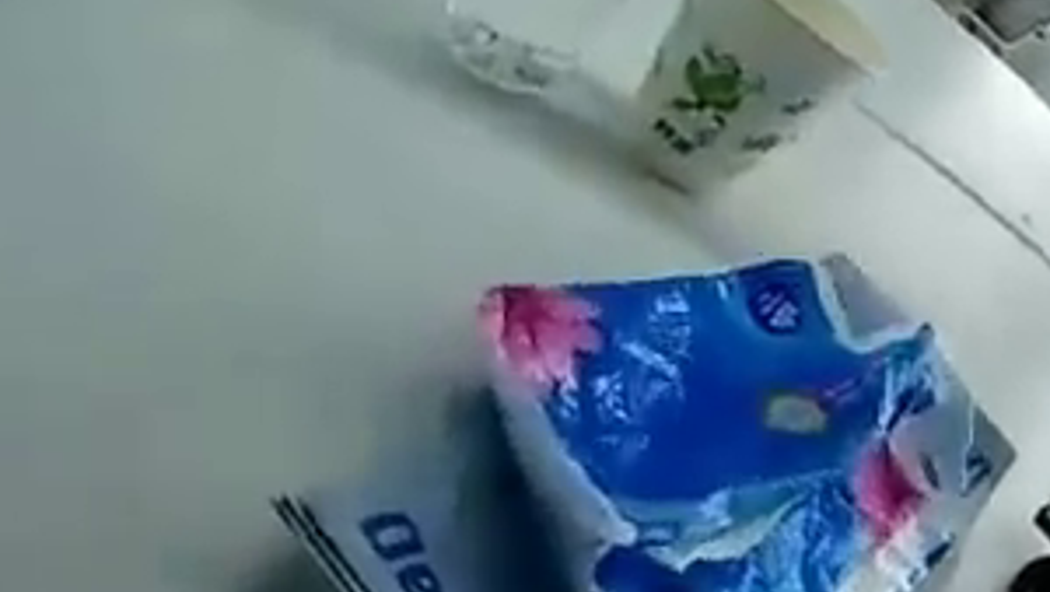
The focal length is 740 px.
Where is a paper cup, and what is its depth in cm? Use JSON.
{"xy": [761, 47], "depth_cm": 21.7}
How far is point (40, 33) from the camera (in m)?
0.16
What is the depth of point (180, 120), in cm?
17.0
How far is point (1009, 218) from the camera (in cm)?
48.4
